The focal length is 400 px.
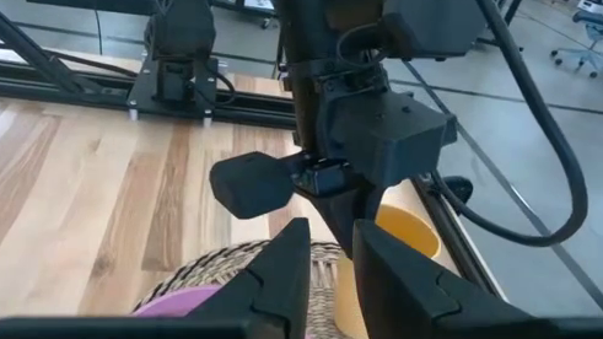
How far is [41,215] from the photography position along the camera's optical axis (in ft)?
1.32

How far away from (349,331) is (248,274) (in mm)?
323

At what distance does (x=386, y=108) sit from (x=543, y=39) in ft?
19.79

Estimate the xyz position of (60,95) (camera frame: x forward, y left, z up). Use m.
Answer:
(0.554, 0.339, 0.105)

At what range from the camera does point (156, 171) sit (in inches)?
19.45

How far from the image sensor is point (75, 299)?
343 millimetres

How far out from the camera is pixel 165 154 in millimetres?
524

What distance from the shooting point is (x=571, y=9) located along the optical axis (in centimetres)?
505.4

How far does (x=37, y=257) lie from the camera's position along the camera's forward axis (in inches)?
14.40

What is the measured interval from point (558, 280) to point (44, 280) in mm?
2112

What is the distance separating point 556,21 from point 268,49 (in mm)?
4348

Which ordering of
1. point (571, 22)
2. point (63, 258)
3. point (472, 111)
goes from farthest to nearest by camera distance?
point (571, 22) → point (472, 111) → point (63, 258)

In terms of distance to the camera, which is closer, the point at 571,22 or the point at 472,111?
the point at 472,111

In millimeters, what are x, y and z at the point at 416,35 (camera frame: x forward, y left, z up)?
(184, -53, 62)

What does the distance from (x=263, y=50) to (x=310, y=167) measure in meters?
2.94

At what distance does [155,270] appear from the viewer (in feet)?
1.26

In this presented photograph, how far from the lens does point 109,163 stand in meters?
0.48

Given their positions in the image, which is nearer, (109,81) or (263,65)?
(109,81)

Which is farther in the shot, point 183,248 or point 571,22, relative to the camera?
point 571,22

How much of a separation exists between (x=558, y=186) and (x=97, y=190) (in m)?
2.72

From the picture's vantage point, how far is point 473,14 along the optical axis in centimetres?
19.5

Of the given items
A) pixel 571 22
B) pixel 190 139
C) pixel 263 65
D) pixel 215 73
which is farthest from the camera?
pixel 571 22

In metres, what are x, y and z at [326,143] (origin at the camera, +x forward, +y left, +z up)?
(0.258, -0.016, 0.017)
